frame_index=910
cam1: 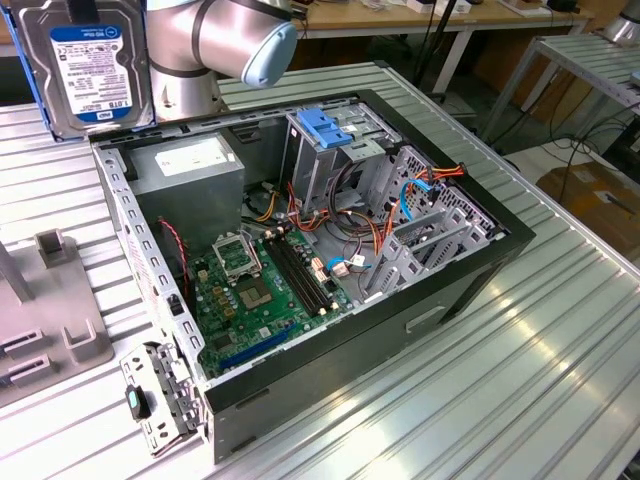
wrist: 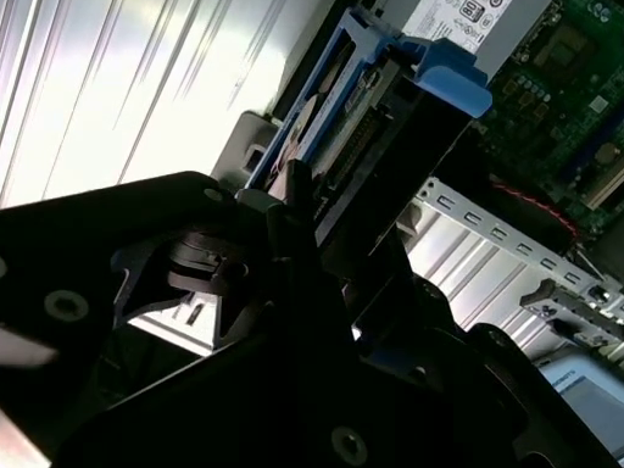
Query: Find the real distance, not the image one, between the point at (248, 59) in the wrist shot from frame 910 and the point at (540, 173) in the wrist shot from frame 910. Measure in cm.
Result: 29.2
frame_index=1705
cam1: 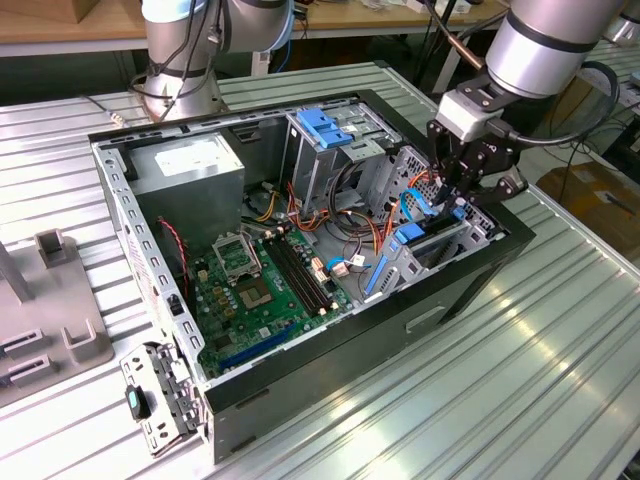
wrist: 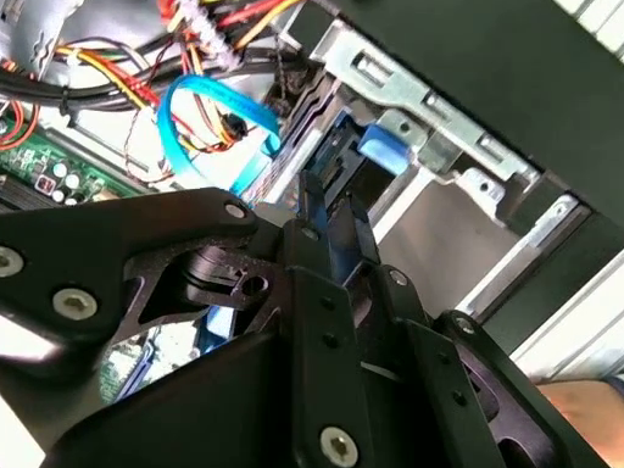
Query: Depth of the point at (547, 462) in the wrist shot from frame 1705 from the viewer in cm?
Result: 9.4
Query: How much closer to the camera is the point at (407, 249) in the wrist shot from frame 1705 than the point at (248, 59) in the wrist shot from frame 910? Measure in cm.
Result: 14.0
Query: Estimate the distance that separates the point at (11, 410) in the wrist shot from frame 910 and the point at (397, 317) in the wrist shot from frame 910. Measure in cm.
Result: 8.6
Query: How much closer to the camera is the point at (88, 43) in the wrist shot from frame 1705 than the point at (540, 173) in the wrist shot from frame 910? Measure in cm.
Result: 19.6
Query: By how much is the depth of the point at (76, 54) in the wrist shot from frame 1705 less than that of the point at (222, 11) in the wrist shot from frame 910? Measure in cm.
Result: 17.8
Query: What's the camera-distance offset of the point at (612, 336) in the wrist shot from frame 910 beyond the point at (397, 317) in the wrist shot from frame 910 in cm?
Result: 28.7
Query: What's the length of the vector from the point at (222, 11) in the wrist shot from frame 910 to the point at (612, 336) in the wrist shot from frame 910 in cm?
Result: 43.0
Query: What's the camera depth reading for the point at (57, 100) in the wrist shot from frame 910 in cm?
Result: 44.7
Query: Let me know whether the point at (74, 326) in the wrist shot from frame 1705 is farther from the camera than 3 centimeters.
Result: yes
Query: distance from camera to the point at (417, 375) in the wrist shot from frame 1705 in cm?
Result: 9.0
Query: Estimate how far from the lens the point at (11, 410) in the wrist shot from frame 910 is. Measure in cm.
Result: 6.2
